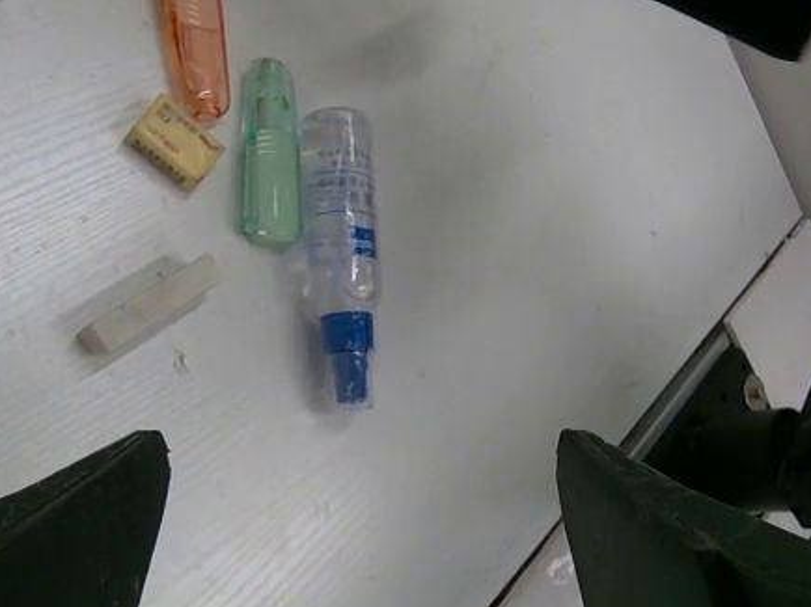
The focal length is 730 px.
(1) Which way across the photo must the bottle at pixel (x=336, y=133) be dragged so that it reaches the white eraser? Answer right or left.
Solution: left
(2) Is the bottle under 1.8 cm across? Answer yes or no.
Solution: No
(3) Which direction in the image, down or up, should the bottle be moved toward the white eraser?
Solution: down
